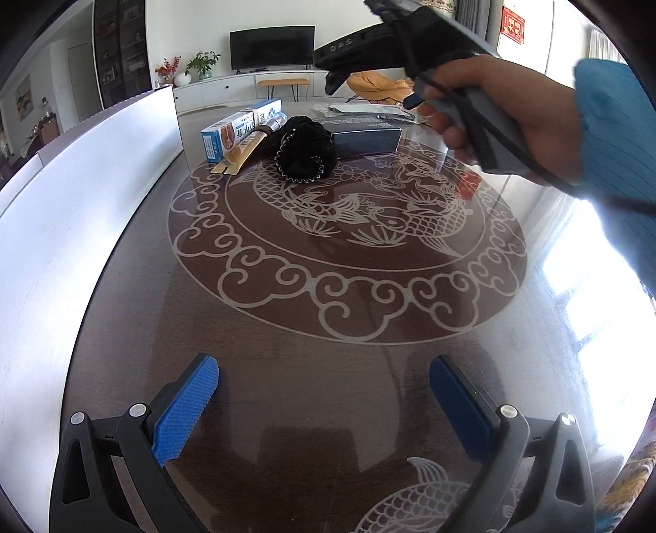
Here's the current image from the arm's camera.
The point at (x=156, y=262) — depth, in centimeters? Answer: 15.4 centimeters
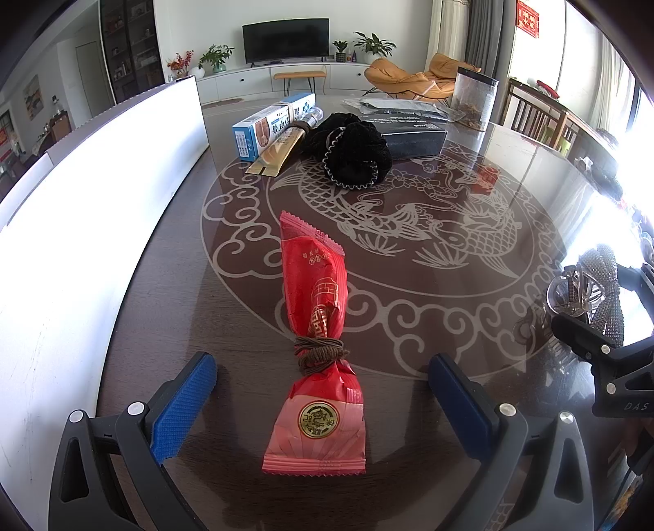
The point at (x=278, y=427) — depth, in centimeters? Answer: 7.9 centimeters
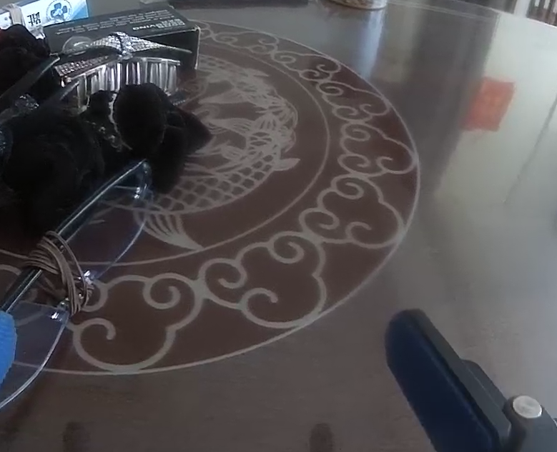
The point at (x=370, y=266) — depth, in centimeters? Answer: 19.3 centimeters
